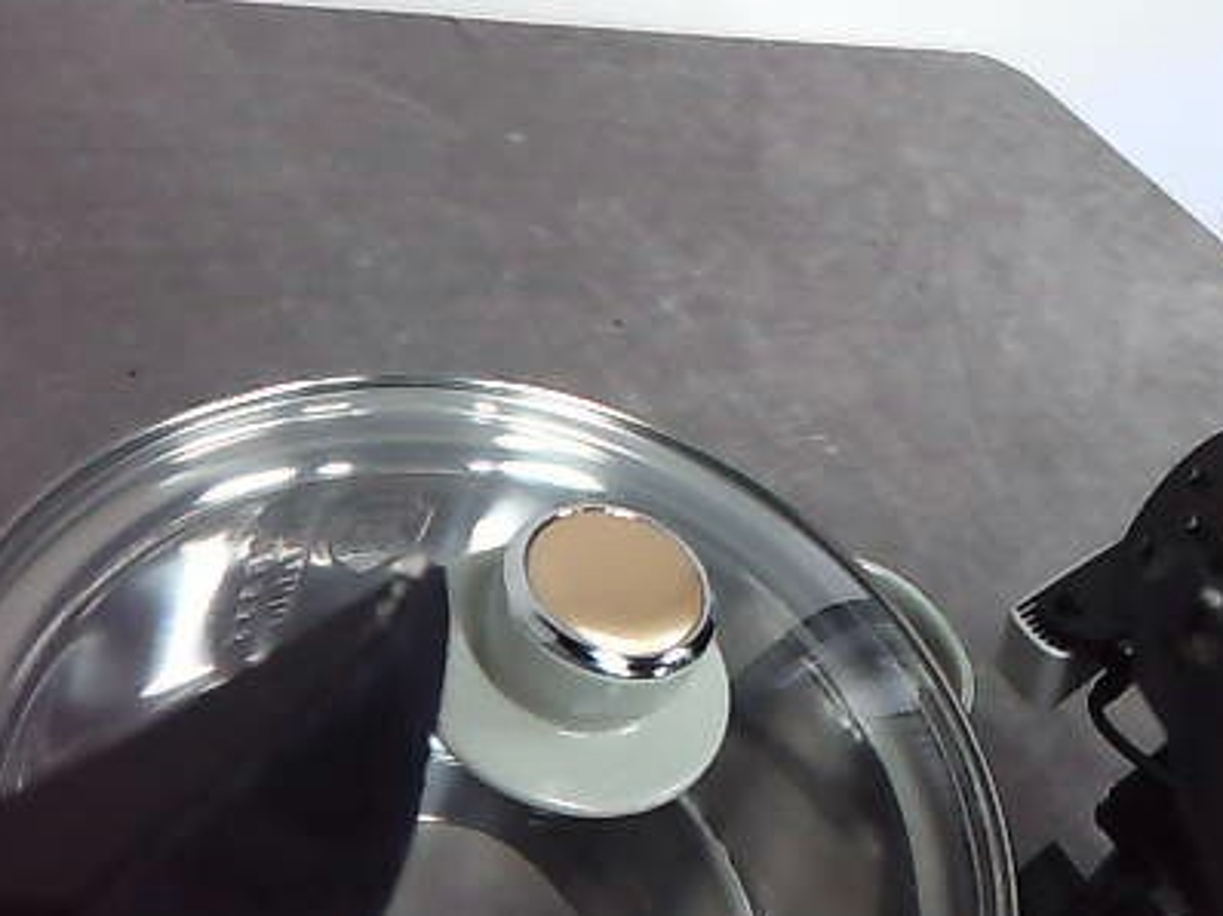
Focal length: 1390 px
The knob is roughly 4 cm across.
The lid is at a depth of 32 cm.
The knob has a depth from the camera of 28 cm.
